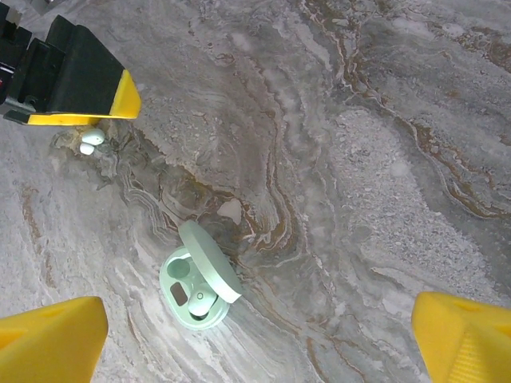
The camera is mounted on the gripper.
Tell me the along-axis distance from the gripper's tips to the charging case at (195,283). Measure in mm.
94mm

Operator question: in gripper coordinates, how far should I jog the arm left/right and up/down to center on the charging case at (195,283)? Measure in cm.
Left by 4.2cm, down by 7.3cm

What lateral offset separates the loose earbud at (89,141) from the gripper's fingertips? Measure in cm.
Left by 16.1cm

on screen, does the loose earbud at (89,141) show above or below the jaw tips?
Above

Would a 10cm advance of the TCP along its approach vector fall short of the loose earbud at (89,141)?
Yes

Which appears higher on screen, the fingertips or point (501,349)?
The fingertips

